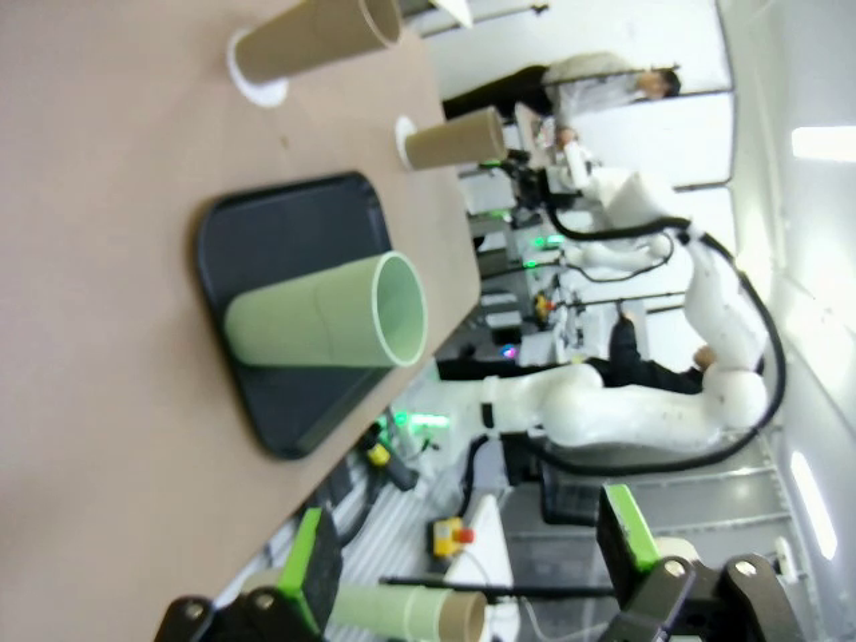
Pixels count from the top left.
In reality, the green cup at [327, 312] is 7.5 cm wide.
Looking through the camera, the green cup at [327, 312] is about 34.3 cm away.
